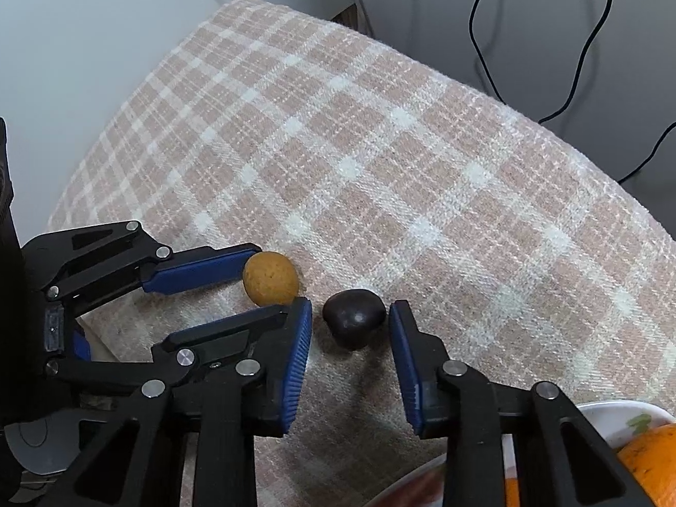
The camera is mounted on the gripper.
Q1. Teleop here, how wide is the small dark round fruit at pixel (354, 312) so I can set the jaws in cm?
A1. 2.4 cm.

